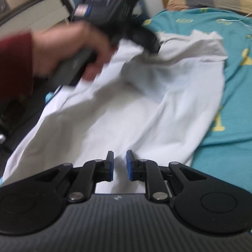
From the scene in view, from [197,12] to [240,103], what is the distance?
0.602m

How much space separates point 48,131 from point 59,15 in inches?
26.40

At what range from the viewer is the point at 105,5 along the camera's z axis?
0.148m

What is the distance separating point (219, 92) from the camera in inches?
7.51

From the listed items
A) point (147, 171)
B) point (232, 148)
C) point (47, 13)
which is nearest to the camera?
point (147, 171)

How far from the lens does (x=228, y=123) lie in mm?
175

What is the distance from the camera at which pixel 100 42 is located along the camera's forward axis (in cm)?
17.0

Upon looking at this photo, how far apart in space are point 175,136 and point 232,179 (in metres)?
0.098

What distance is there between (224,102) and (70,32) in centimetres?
24.9

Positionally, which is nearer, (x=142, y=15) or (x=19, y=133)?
(x=142, y=15)

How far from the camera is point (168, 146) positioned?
15.5 centimetres

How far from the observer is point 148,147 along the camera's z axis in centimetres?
16.1

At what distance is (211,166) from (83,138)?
0.585ft

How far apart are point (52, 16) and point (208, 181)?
804mm

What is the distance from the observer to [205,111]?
180 mm

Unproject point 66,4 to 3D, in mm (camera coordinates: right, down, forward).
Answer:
(-301, -628, 496)

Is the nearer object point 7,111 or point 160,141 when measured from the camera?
point 160,141

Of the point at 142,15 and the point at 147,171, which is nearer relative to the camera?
the point at 147,171

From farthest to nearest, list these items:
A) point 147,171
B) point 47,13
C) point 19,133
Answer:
point 19,133, point 47,13, point 147,171

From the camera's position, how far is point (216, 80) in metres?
0.203

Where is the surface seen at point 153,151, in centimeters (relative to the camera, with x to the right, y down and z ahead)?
(3.0, 2.8, 15.7)

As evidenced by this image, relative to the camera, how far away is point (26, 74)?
14.7 cm

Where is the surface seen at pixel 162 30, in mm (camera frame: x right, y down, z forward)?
(139, -352, 441)
